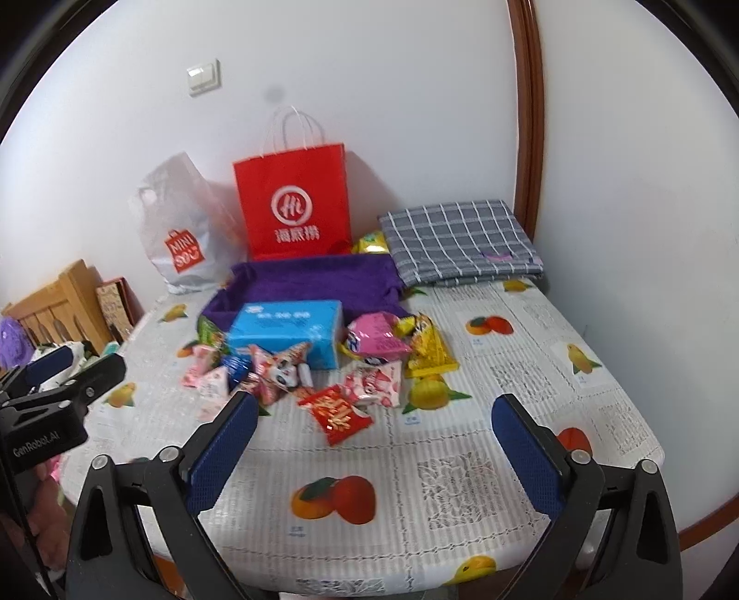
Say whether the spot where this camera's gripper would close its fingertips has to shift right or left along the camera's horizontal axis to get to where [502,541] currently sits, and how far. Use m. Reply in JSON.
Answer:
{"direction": "right", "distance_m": 0.114}

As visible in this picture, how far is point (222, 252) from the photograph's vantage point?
554mm

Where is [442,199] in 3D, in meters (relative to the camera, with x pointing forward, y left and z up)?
(0.669, -0.169, 0.293)

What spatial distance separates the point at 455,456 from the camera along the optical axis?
26.0 cm

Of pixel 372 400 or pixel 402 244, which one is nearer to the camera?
pixel 372 400

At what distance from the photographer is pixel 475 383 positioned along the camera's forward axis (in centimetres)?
34.0

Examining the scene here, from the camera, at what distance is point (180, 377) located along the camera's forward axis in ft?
1.178

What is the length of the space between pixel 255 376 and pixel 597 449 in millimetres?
442

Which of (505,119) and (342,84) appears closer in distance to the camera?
(342,84)

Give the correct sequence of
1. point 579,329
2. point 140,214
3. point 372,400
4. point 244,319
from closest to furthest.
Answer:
point 372,400, point 244,319, point 140,214, point 579,329

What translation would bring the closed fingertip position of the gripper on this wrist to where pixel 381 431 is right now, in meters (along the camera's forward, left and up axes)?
(0.163, -0.005, -0.091)

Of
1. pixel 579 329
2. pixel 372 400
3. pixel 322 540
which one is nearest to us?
pixel 322 540

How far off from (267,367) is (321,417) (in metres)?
0.087

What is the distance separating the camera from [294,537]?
194 millimetres

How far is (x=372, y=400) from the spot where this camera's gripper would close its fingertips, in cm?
19.8

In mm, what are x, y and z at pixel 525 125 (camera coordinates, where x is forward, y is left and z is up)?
(528, -378, 477)

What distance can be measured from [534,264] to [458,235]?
18.6cm

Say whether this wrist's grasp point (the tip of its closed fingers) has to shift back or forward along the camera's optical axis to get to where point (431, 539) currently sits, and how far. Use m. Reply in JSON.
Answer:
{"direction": "forward", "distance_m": 0.062}

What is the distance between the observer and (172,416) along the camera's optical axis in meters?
0.298

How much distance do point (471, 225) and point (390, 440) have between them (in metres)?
0.527

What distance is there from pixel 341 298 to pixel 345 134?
388 mm

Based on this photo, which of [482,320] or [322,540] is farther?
[482,320]

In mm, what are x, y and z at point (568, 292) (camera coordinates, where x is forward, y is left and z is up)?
(571, -464, 53)

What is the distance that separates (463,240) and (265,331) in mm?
462

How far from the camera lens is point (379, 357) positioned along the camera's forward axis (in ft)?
1.142

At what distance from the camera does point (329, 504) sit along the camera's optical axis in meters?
0.224

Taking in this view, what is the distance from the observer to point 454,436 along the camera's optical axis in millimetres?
280
